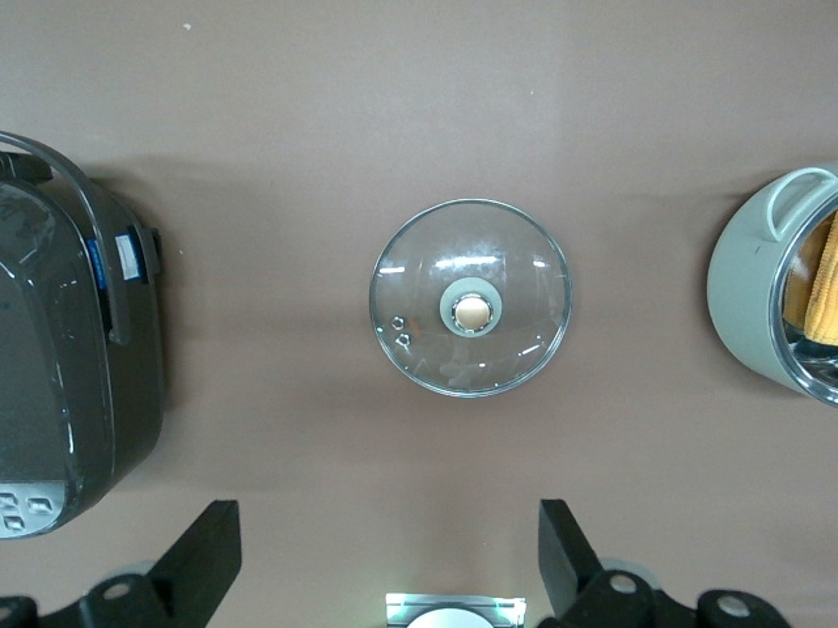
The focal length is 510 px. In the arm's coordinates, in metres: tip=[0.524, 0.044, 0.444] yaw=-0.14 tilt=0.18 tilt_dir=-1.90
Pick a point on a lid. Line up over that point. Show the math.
Lid: pixel (469, 288)
Spot straight below the gripper: (426, 274)
Error right in the image ~ 0.047 m
Error up in the image ~ -0.011 m
Image right, in the arm's axes = (cos(yaw), sin(yaw)) = (cos(-0.14), sin(-0.14)) = (0.990, -0.140)
Image up, in the arm's axes = (-sin(yaw), cos(yaw)) = (0.140, 0.990)
Move = error right * image right + error up * image up = 0.047 * (0.990, -0.140) + (-0.011) * (0.140, 0.990) = (0.045, -0.017) m
Target = tip + move = (0.524, 0.044) + (0.045, -0.017) = (0.569, 0.027) m
Length of the move = sqrt(0.045**2 + (-0.017)**2) = 0.048 m
Already lined up (within 0.02 m)? 0.048 >= 0.02, so no
